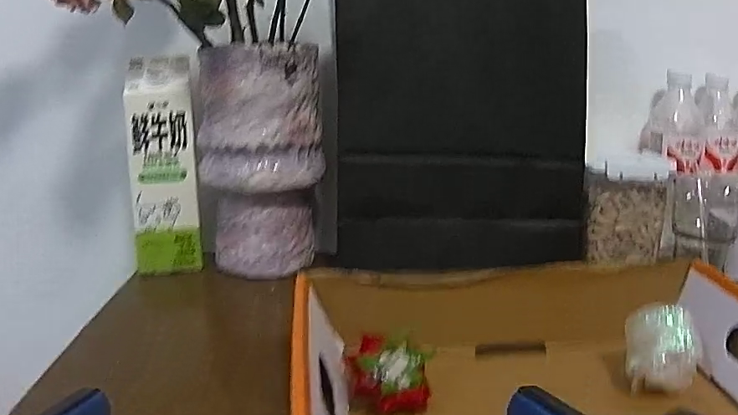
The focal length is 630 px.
Input: If the milk carton near x=163, y=186 were pushed directly away from the centre of the photo, which way would it move in the image, left or right?
Output: Left.
Input: Measuring sideways from the milk carton near x=163, y=186, which edge of the frame, left or right, could a ruler reach in the shortest distance?
Output: Left.
